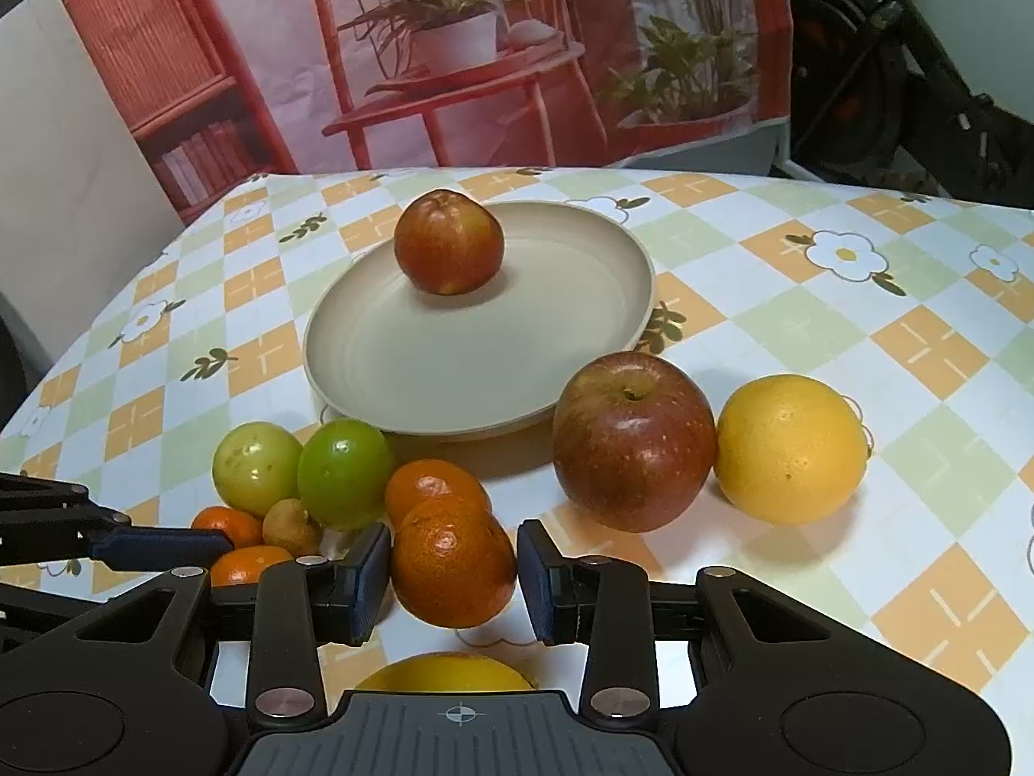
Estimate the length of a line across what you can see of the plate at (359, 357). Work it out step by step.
Actual span ≈ 19.4 cm
Edge pixels: (311, 383), (652, 266)
Span in pixels = √((652 − 311)² + (383 − 266)²) = 361 px
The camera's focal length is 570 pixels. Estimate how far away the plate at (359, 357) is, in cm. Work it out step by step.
Distance from the camera = focal length × actual span / span in pixels = 570 × 19.4 / 361 = 30.6 cm
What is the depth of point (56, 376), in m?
0.47
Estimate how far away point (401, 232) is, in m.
0.33
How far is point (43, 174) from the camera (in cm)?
93.7
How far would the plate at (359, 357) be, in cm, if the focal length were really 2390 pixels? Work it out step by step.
Distance from the camera = focal length × actual span / span in pixels = 2390 × 19.4 / 361 = 128.4 cm
